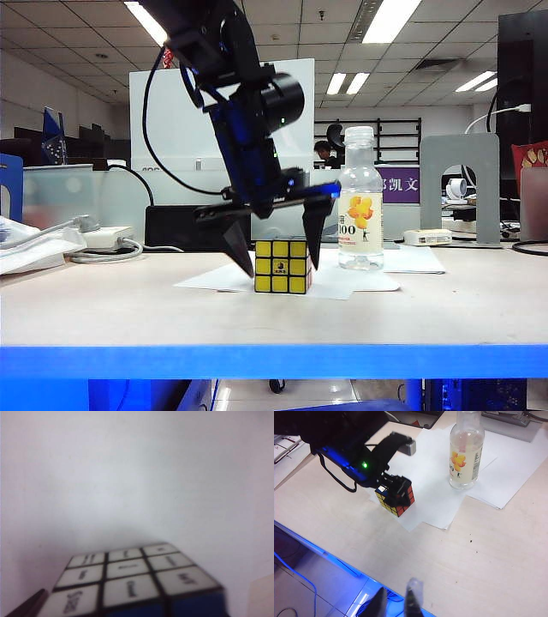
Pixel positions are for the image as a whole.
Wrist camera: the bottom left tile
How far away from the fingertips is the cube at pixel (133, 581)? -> 3 cm
